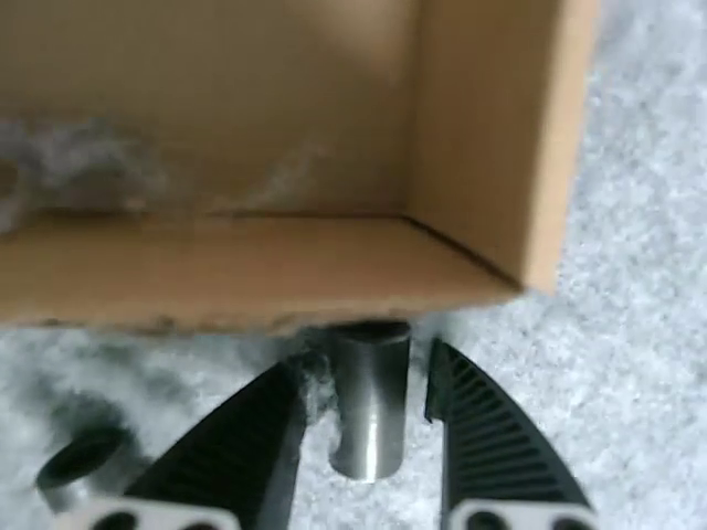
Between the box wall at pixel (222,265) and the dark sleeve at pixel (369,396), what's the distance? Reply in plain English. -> A string stretched from the box wall at pixel (222,265) to the dark sleeve at pixel (369,396) would measure 4.8 cm.
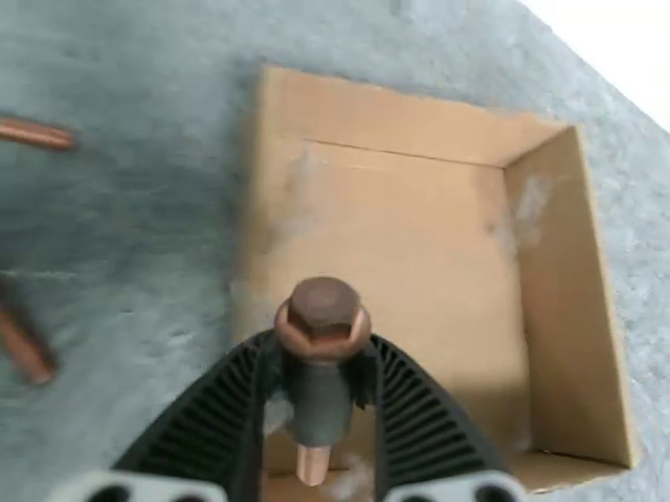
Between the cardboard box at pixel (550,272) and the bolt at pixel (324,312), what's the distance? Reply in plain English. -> A string stretched from the cardboard box at pixel (550,272) to the bolt at pixel (324,312) would measure 16.2 cm.
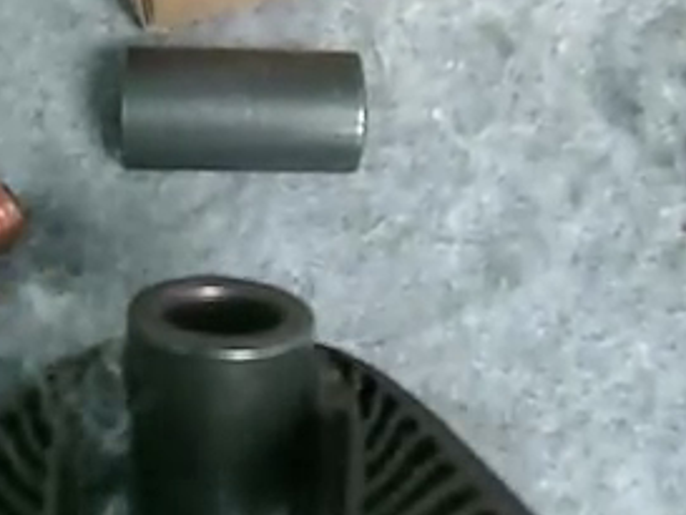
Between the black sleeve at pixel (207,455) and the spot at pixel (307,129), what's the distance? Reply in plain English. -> A string stretched from the black sleeve at pixel (207,455) to the spot at pixel (307,129) would measure 6.1 cm.
